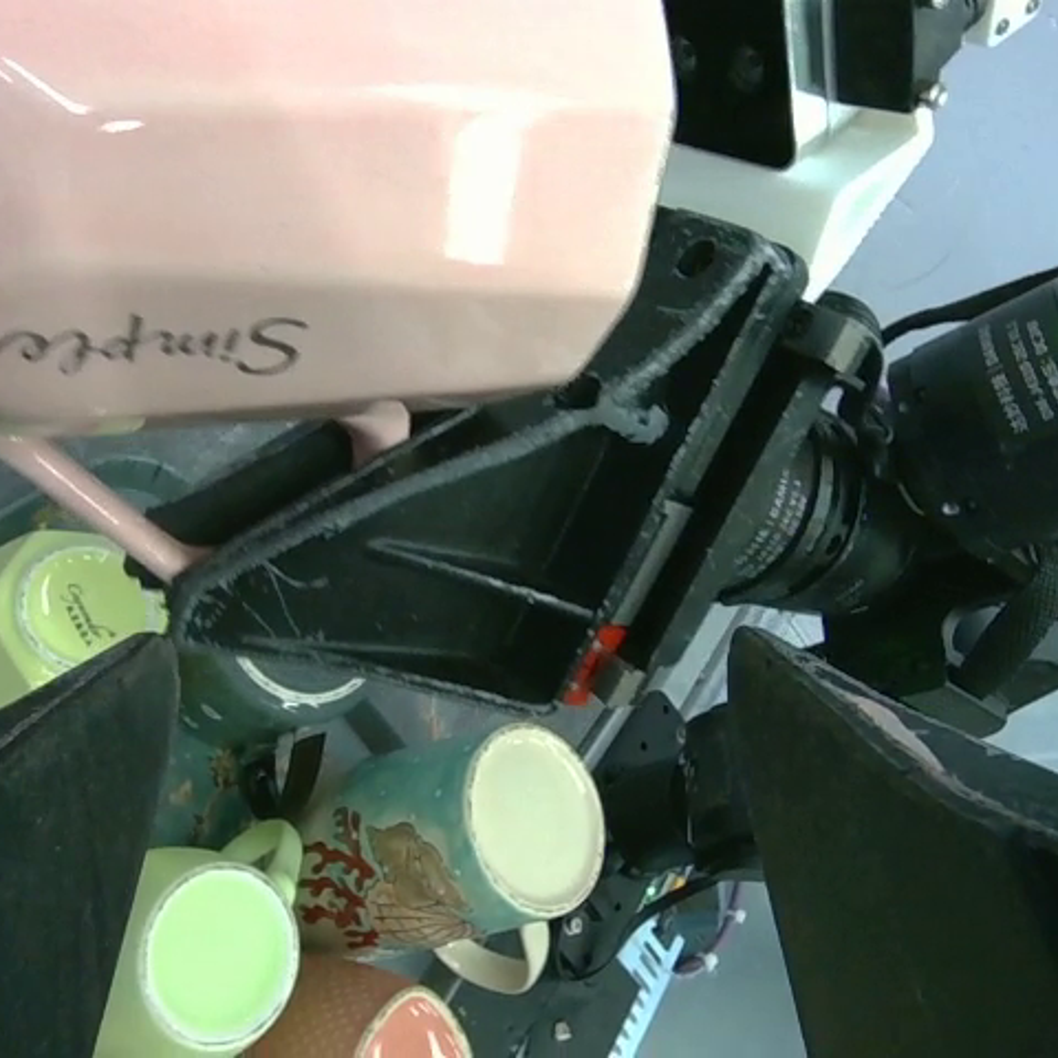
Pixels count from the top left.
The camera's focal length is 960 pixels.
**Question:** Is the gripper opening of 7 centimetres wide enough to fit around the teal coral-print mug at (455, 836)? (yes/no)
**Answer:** No

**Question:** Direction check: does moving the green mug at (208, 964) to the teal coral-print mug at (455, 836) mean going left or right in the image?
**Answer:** right

